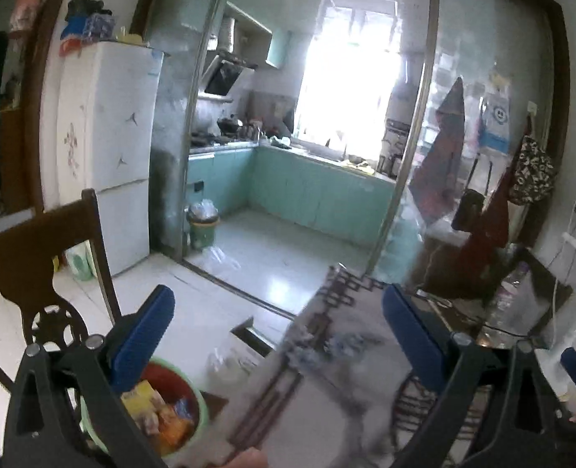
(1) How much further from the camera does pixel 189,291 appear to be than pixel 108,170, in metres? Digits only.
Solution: 0.40
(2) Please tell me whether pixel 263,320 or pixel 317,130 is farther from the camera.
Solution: pixel 317,130
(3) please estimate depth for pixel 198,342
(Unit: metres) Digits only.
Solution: 1.22
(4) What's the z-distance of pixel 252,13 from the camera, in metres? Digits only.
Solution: 1.85
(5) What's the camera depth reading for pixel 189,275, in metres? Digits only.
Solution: 1.69
